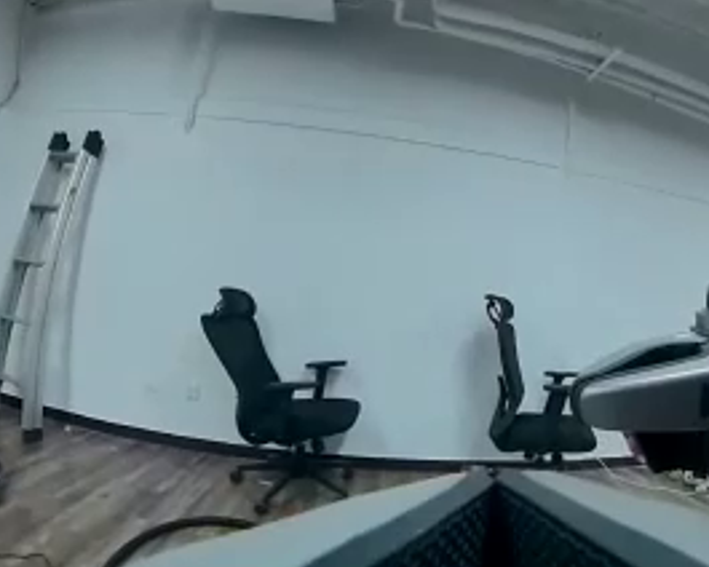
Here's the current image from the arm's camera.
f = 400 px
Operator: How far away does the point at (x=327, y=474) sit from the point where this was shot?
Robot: roughly 2.32 m
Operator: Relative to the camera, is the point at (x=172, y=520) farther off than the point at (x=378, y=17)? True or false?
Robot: false
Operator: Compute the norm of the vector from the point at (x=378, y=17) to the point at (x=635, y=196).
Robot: roughly 2.32 m
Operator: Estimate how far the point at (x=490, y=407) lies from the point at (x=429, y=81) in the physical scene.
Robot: roughly 2.25 m
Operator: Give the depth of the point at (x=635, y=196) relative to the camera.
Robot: roughly 2.44 m
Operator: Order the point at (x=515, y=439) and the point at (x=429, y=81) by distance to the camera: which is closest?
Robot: the point at (x=515, y=439)
